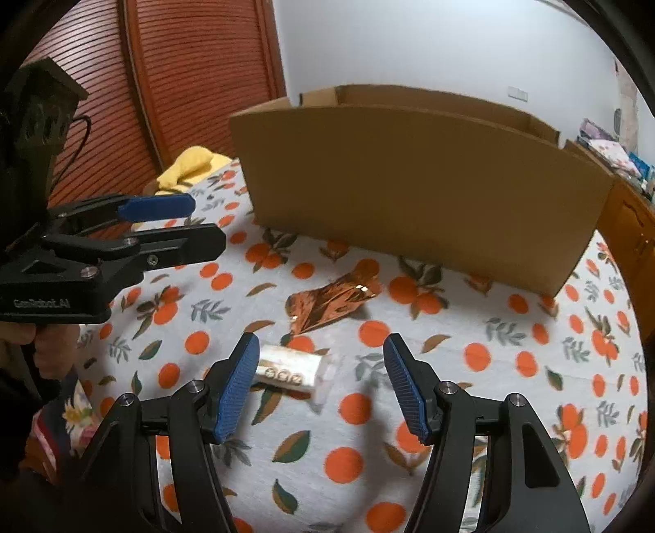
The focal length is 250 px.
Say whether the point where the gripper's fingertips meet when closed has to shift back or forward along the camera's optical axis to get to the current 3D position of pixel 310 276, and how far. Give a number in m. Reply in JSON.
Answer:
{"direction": "forward", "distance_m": 0.075}

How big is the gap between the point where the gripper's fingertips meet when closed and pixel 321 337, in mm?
35

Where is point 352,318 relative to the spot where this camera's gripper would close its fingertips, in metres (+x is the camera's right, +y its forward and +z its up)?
(0.021, 0.042, 0.004)

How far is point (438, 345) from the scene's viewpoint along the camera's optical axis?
0.484 feet

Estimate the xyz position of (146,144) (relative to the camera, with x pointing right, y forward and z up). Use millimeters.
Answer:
(-580, 610, 420)

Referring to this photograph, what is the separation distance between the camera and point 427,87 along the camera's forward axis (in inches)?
55.50

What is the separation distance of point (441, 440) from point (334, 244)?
0.629 ft

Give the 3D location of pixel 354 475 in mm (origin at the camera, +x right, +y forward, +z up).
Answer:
(18, 99, -106)

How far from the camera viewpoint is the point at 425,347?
0.15m

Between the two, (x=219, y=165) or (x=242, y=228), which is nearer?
(x=242, y=228)

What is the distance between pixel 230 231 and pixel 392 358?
22.5 cm

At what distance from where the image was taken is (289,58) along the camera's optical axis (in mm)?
1599

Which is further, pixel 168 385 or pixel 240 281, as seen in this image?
pixel 240 281

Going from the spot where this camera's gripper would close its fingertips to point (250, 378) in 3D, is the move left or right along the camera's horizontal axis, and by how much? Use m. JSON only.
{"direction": "left", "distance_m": 0.033}

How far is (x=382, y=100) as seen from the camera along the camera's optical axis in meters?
0.30

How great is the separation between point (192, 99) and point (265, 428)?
3.260 ft

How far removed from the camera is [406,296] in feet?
0.59

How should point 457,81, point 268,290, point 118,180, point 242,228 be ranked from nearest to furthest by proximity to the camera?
1. point 268,290
2. point 242,228
3. point 118,180
4. point 457,81

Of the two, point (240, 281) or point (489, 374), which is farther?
point (240, 281)

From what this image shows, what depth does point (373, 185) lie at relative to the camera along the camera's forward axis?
0.17 metres

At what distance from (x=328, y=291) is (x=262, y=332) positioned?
0.06m

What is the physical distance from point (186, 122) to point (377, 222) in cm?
87.1

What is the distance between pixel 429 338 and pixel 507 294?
0.09 metres

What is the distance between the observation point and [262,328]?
173 millimetres

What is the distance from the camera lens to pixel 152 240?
0.309 ft

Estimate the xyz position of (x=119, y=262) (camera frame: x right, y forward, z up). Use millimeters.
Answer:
(-80, 77, 4)

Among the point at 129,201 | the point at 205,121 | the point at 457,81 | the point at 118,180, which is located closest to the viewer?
the point at 129,201
